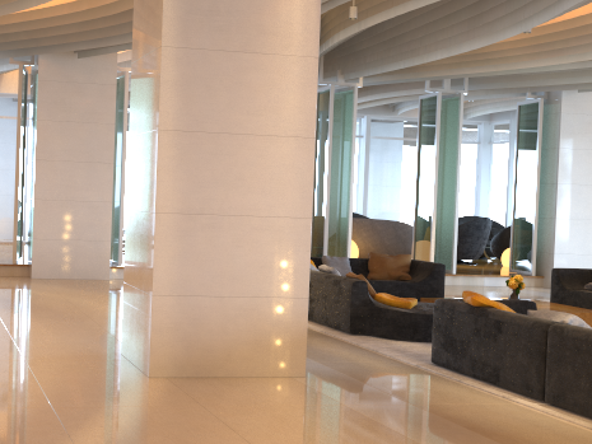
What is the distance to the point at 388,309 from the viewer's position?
11514 mm

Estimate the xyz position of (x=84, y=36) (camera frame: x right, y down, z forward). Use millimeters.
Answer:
(-3047, -2680, 16122)

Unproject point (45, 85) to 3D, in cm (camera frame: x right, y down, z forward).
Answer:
(-394, -214, 1753)

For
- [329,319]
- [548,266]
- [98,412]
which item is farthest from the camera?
[548,266]

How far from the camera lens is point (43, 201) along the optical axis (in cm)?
1757

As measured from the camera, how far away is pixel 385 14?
518 inches

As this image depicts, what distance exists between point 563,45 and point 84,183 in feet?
24.6

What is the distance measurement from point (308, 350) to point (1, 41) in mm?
9090

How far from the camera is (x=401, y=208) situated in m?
27.9

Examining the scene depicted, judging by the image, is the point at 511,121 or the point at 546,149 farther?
the point at 511,121

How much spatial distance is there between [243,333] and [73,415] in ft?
6.84

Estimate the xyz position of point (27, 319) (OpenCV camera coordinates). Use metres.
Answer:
(-2.87, 1.05, 11.87)

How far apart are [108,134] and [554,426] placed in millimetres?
11804

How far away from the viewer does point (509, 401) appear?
8.24m

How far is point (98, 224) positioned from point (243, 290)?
31.5 ft

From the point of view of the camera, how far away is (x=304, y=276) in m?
8.84

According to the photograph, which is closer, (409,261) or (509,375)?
(509,375)

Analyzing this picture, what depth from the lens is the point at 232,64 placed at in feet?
28.2

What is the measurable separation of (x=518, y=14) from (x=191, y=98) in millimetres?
6195

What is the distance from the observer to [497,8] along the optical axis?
13803mm

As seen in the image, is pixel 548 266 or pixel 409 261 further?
pixel 548 266

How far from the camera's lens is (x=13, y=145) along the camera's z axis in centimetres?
2486

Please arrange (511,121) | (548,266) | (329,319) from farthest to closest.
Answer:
(511,121) > (548,266) > (329,319)
